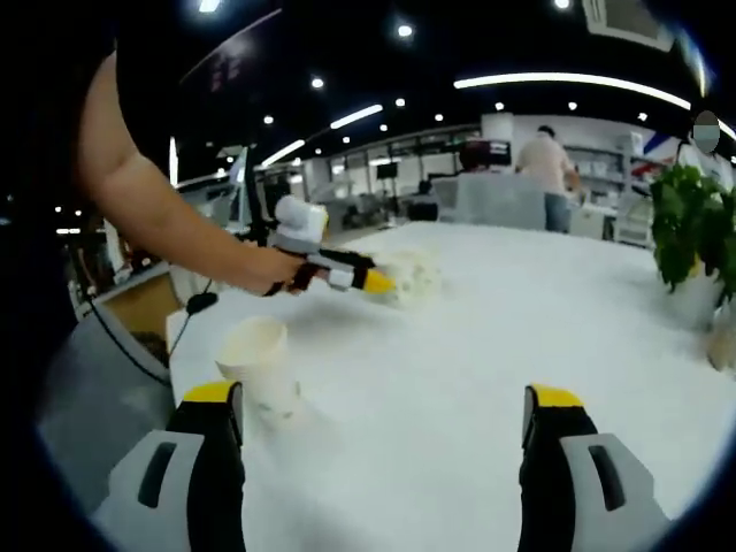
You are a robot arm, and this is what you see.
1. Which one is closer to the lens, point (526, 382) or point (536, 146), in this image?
point (526, 382)
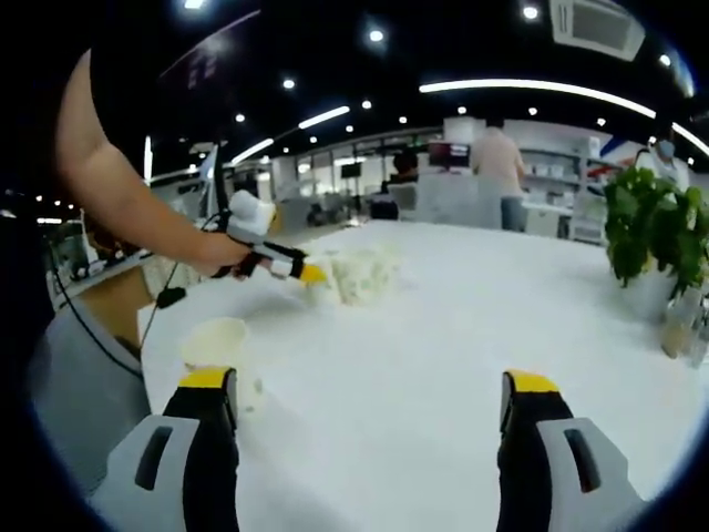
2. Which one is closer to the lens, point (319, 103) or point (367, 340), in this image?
point (367, 340)
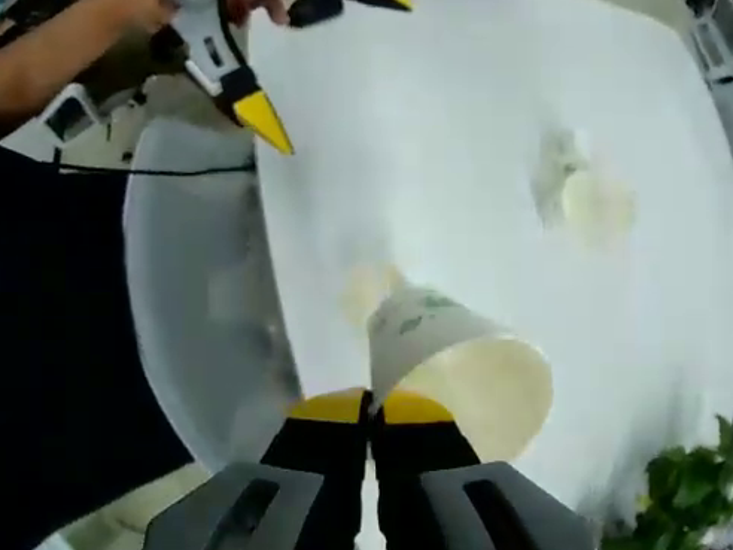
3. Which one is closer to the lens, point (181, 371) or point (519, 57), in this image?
point (181, 371)
